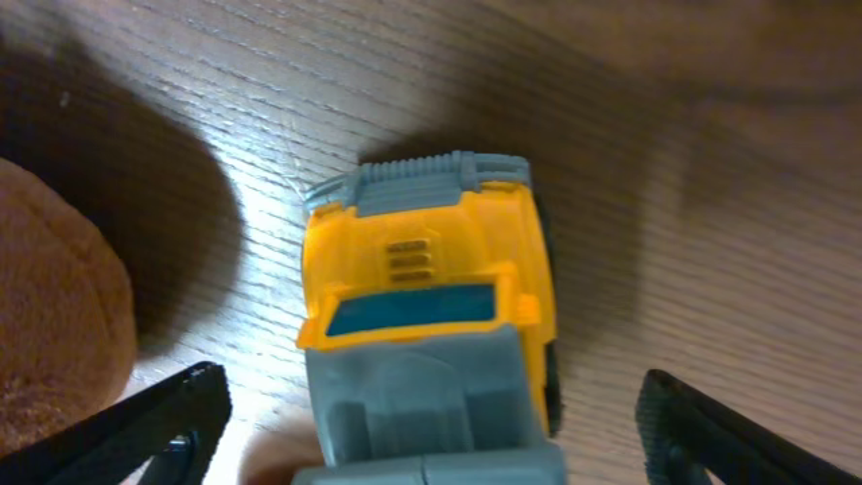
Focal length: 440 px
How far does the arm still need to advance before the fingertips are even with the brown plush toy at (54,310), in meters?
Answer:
Roughly 0.014 m.
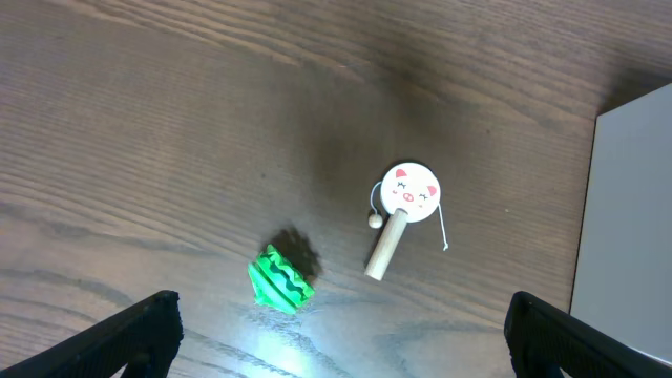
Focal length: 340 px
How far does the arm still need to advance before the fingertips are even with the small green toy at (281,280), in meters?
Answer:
Roughly 0.115 m.
